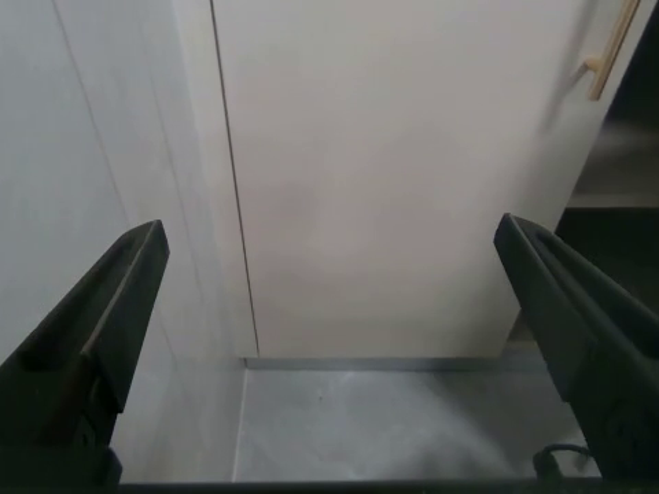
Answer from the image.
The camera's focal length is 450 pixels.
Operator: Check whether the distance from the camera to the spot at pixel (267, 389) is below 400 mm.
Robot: no
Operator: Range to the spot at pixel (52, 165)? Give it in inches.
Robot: 9.7 in from the camera.
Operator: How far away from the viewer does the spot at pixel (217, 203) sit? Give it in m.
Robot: Approximately 0.573 m.
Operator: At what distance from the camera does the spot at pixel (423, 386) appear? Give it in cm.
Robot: 86.3 cm from the camera.
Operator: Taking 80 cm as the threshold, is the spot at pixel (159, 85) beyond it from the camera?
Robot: no
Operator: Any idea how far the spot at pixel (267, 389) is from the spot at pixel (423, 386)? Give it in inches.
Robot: Straight line: 11.8 in.
